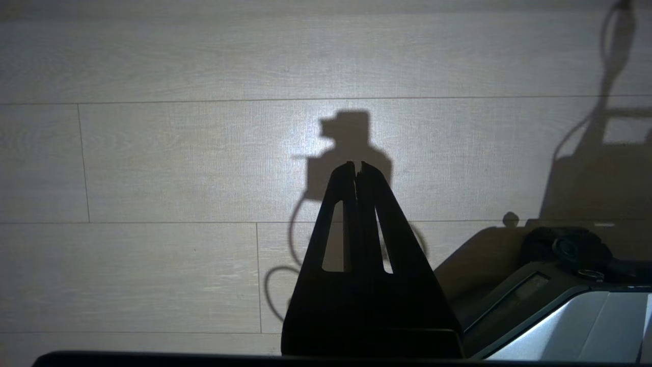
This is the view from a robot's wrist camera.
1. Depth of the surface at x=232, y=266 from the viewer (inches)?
21.8 inches
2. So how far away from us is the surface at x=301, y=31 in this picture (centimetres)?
50.8 centimetres
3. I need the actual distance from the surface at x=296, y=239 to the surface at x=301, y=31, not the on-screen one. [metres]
0.328 metres
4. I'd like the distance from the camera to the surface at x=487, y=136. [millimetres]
520 millimetres
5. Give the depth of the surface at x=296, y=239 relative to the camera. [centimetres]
54.6 centimetres
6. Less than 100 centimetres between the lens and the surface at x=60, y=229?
yes
